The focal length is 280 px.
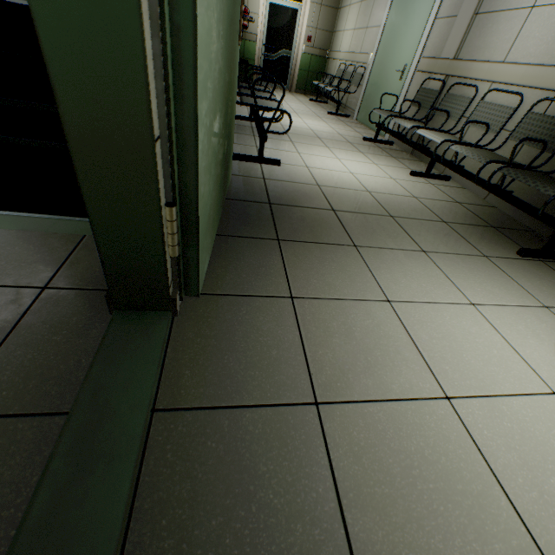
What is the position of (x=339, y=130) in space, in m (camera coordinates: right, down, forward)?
(1.10, -2.61, 4.93)

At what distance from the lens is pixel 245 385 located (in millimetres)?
915

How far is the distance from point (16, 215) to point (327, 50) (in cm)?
985

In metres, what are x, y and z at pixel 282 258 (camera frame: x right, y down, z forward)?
(0.03, -0.10, 1.52)

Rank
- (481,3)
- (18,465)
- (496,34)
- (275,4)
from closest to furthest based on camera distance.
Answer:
(18,465)
(496,34)
(481,3)
(275,4)

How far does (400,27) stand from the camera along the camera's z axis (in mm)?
4766

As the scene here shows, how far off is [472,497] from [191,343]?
0.96 meters

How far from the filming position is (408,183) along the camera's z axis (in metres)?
3.07

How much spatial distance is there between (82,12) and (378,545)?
1.31 m

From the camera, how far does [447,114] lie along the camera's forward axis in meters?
3.24

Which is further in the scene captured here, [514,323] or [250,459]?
[514,323]

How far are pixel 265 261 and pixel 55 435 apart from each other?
104 cm

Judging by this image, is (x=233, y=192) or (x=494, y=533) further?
(x=233, y=192)

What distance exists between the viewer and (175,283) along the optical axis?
3.44 ft

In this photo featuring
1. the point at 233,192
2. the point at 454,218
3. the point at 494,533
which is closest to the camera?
the point at 494,533

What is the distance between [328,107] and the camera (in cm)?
725

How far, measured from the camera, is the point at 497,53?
3.03 m

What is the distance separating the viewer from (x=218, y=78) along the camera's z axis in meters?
1.01

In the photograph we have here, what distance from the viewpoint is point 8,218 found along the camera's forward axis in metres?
1.29

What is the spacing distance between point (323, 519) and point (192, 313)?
771 millimetres

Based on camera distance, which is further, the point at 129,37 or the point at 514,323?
the point at 514,323

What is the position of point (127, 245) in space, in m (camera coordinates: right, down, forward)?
(-0.47, -0.10, 0.86)

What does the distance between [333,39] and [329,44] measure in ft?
0.69
